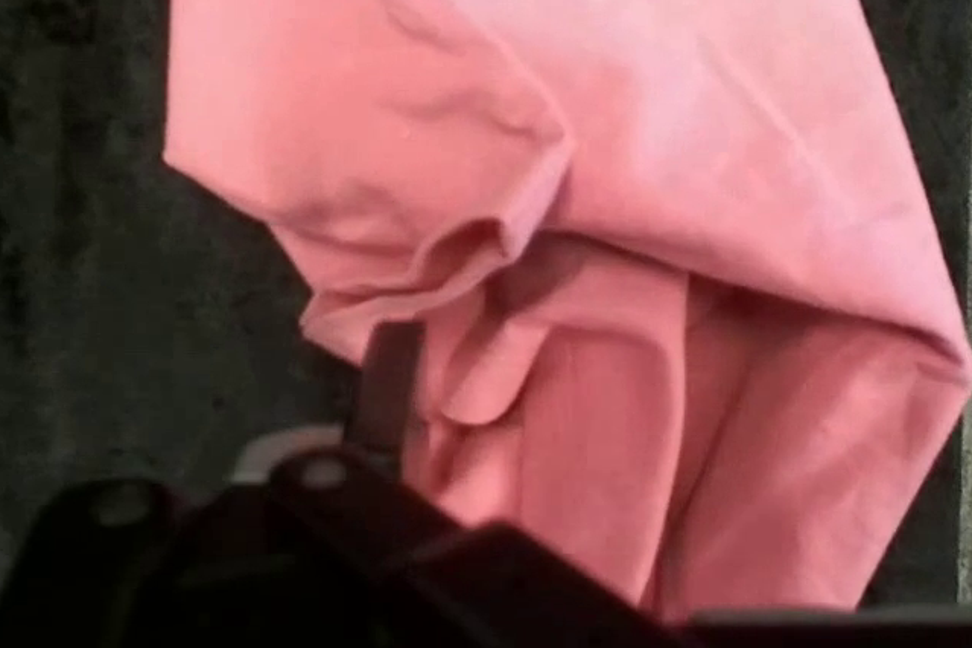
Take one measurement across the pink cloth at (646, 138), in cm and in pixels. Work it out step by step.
True size ≈ 13.1 cm
Opposite edges: (284, 252), (881, 65)
Size in pixels = √((881 − 284)² + (252 − 65)²) = 626 px
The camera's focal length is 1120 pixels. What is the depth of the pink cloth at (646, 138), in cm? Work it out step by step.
Depth = focal length × true size / size in pixels = 1120 × 13.1 / 626 = 23.4 cm
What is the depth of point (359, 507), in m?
0.109
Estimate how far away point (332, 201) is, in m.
0.224
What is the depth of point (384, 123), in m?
0.215
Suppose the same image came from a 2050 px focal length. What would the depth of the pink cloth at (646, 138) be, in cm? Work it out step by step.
Depth = focal length × true size / size in pixels = 2050 × 13.1 / 626 = 42.9 cm
